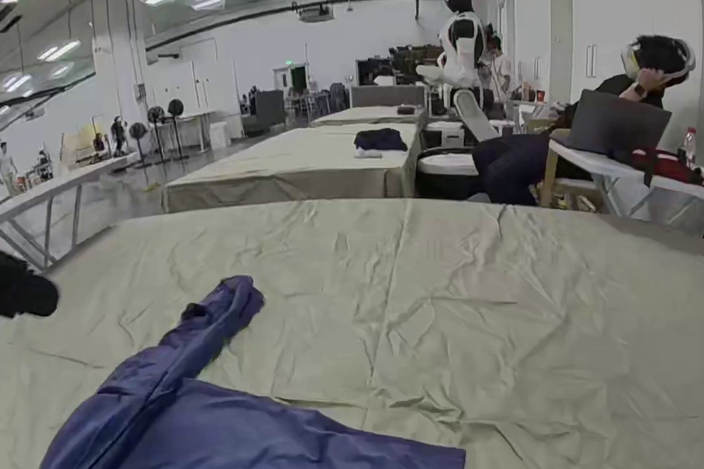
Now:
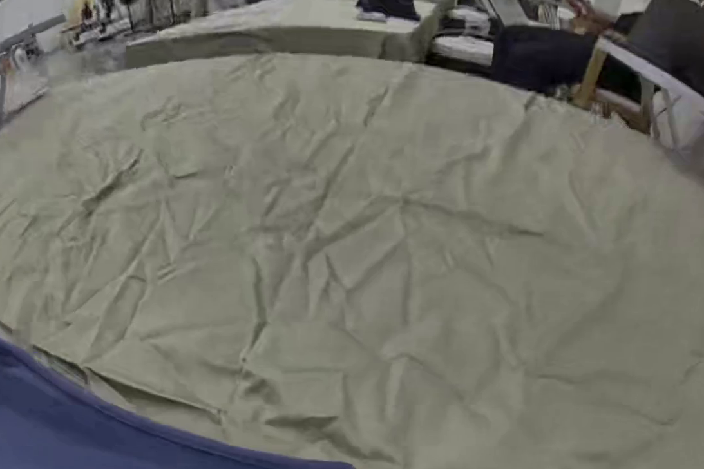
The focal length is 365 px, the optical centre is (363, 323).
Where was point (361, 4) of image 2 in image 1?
[359, 142]
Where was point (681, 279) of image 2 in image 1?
[618, 308]
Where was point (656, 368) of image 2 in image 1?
[600, 359]
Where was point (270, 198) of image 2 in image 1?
[355, 304]
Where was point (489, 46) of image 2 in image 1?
[468, 158]
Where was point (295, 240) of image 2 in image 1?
[379, 326]
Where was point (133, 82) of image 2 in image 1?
[204, 223]
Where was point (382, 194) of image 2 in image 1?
[420, 296]
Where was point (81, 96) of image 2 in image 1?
[157, 232]
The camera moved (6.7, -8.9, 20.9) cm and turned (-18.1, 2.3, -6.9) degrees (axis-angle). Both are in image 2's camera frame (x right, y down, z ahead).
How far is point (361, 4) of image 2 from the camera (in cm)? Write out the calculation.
Same point in image 1: (359, 142)
Lens distortion: too large to triangulate
Depth by eye ≈ 114.0 cm
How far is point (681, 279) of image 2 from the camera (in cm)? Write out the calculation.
Same point in image 1: (618, 308)
Lens distortion: too large to triangulate
Depth by eye ≈ 30.3 cm
